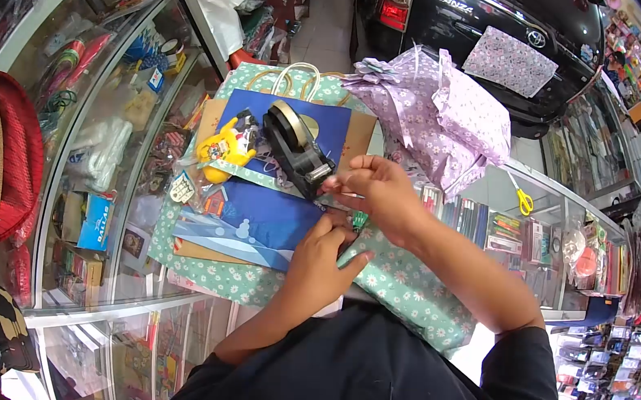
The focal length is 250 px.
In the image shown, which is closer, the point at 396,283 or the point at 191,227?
the point at 396,283

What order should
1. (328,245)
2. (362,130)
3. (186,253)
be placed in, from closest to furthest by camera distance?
(328,245) < (186,253) < (362,130)

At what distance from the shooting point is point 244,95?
1.549ft

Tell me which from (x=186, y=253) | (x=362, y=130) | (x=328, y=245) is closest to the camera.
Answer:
(x=328, y=245)

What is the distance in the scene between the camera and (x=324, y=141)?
1.511 feet

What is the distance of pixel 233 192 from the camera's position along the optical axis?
1.409 feet

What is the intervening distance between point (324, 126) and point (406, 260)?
28.5 cm

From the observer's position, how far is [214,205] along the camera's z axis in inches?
16.50

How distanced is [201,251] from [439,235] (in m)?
0.374

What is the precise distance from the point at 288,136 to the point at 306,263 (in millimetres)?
193

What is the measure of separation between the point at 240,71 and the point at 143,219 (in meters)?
0.511

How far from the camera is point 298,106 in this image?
0.467 metres

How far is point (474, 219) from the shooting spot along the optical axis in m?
0.638

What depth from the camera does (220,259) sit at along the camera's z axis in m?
0.399

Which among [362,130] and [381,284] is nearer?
[381,284]

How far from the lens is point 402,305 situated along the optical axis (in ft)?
1.066

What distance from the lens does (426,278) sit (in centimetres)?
33.2

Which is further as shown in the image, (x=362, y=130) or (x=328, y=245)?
(x=362, y=130)

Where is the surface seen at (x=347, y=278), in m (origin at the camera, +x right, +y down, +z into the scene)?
(0.036, 0.104, 0.319)

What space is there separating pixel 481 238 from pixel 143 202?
1.047 meters

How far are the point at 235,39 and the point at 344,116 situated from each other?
59.6cm

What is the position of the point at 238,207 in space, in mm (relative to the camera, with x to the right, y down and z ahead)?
(-144, 13, 421)

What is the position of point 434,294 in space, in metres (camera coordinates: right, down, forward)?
(0.172, 0.139, 0.327)
